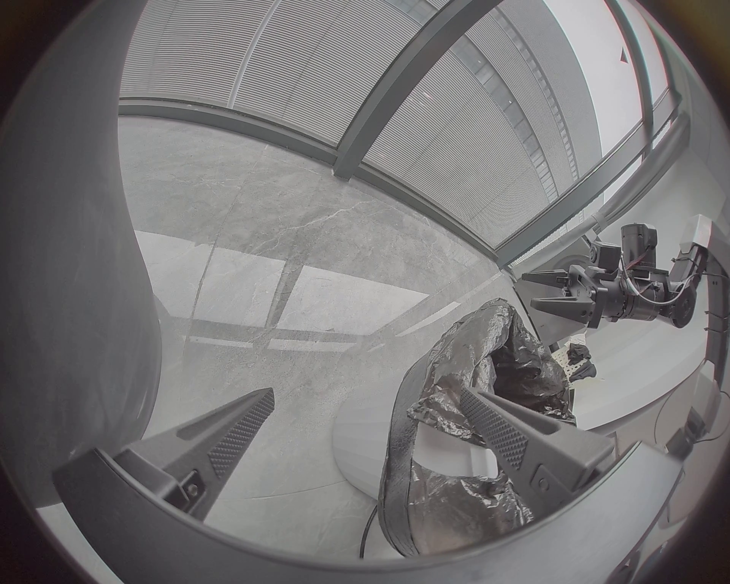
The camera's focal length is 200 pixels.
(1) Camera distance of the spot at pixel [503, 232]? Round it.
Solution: Around 125 cm
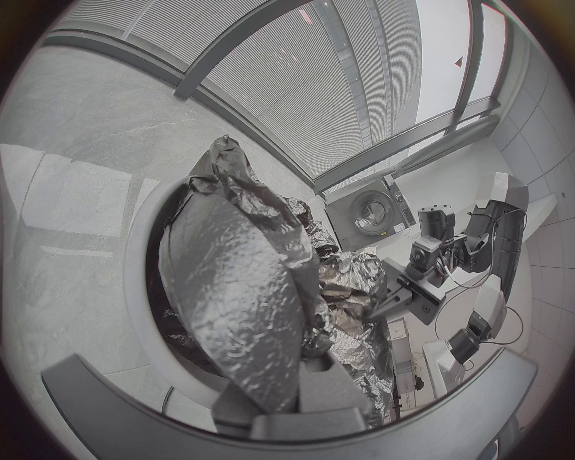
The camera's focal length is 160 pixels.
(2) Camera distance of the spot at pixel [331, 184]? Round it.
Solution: Around 152 cm
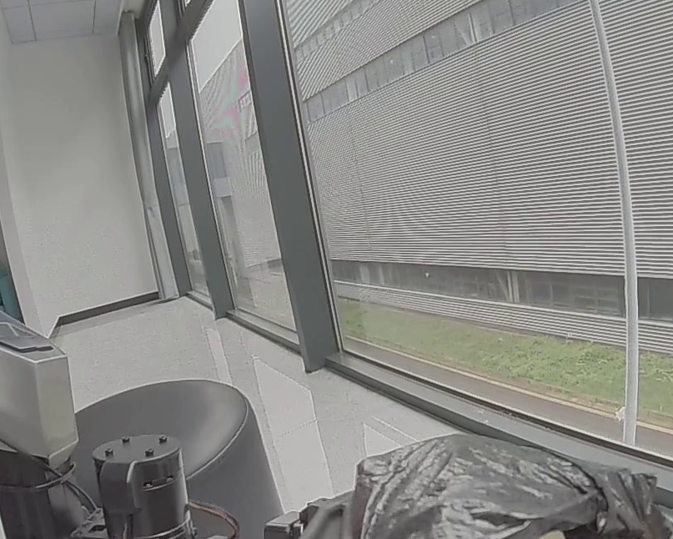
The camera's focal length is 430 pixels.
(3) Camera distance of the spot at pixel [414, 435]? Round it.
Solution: Around 118 cm
